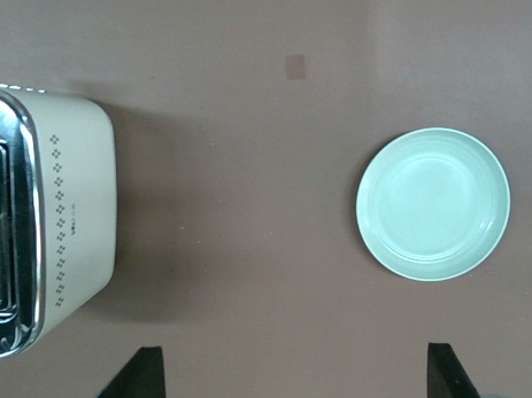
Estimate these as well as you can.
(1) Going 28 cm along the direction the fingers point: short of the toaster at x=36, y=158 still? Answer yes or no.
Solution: No.
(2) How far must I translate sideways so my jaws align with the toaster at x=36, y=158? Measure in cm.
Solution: Left: 24.1 cm.
